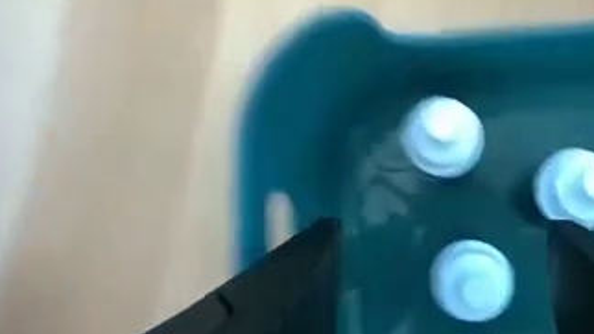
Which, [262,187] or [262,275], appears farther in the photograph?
[262,187]

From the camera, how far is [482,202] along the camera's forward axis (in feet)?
0.52

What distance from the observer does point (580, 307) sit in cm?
8.6

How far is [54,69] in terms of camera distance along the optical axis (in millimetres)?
196

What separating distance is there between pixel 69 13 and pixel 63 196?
57 mm

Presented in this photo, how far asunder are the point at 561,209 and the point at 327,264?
0.08 metres

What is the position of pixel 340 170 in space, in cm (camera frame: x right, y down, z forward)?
(1.2, 0.1, 16.2)

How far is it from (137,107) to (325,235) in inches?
4.29

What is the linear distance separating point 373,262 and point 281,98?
0.180 ft

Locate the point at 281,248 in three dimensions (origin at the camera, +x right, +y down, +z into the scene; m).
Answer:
(-0.002, 0.012, 0.092)

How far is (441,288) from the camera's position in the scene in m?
0.15

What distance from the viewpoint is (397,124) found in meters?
0.16

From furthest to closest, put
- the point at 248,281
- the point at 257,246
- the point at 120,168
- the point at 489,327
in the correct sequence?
1. the point at 120,168
2. the point at 489,327
3. the point at 257,246
4. the point at 248,281

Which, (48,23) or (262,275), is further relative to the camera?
(48,23)

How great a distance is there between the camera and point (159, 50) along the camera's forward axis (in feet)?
0.62

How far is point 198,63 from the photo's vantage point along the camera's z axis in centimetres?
18.6

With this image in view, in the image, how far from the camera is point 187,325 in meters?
0.07

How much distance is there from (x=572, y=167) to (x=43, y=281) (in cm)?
15.5

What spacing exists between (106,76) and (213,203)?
52mm

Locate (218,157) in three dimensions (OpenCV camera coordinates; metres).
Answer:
(-0.022, -0.003, 0.182)

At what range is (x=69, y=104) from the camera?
194 millimetres

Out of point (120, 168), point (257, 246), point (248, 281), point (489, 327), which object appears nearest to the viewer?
point (248, 281)

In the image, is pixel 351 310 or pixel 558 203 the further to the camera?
pixel 351 310
